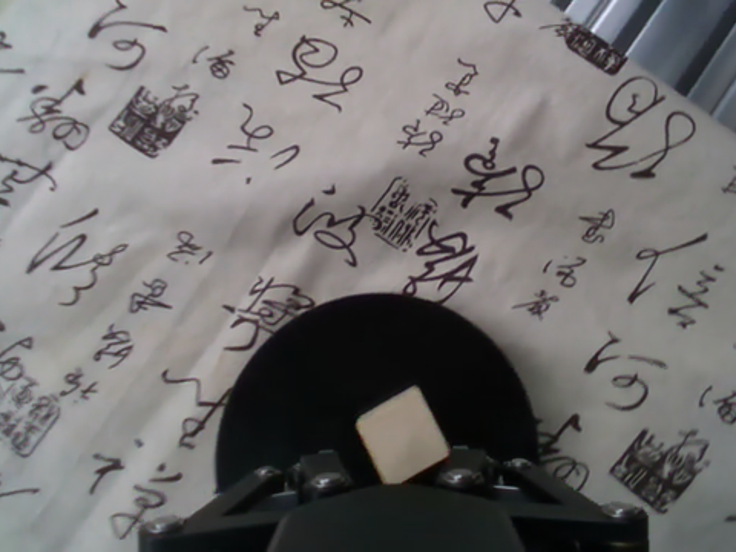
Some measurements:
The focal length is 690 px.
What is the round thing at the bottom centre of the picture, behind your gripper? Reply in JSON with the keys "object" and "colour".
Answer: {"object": "disc", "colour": "black"}
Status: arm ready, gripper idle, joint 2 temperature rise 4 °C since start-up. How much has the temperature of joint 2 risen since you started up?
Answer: Joint 2 has warmed by 4 °C since start-up.
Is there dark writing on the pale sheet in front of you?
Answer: Yes, the pale sheet is covered in dark brushed writing.
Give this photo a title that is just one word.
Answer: Calligraphy
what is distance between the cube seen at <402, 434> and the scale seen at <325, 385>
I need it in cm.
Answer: Best guess: 4.9 cm.
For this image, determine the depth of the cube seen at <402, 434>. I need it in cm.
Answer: Around 29.1 cm.
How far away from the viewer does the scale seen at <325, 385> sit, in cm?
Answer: Looks like 32.2 cm.
